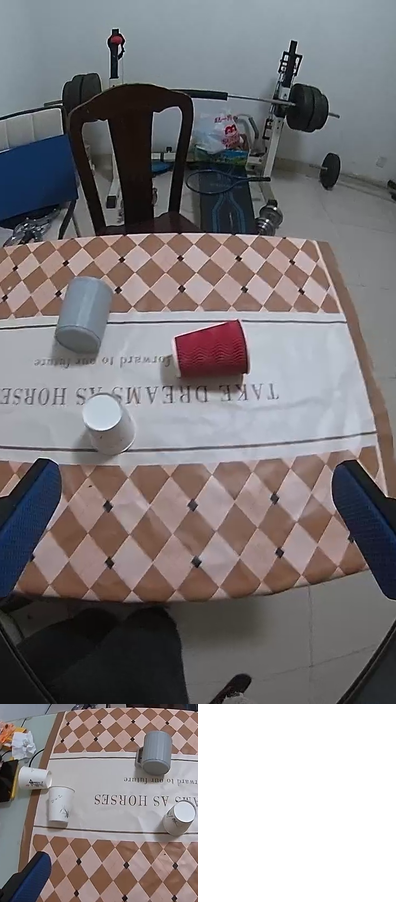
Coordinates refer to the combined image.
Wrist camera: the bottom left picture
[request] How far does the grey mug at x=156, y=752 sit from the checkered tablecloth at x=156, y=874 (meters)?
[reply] 0.307
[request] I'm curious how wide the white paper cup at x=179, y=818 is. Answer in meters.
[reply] 0.059
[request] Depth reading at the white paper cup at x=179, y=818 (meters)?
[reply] 0.387
